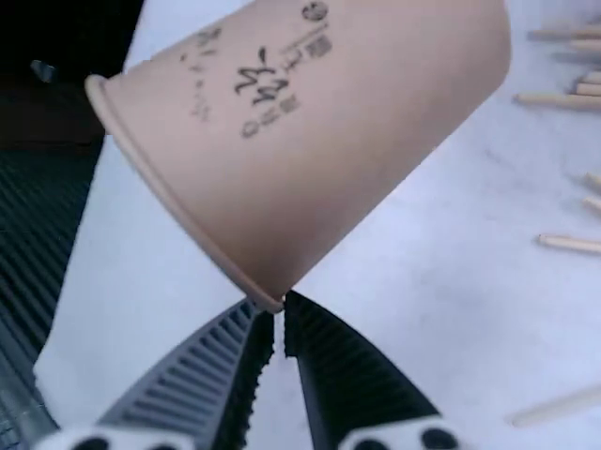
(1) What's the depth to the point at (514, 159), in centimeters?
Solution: 22 cm
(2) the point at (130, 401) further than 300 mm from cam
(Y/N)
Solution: N
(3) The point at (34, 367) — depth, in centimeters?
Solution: 49 cm
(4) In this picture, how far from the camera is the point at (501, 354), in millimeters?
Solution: 236 mm
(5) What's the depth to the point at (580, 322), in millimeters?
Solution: 215 mm
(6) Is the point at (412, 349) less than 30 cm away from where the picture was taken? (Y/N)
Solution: Y
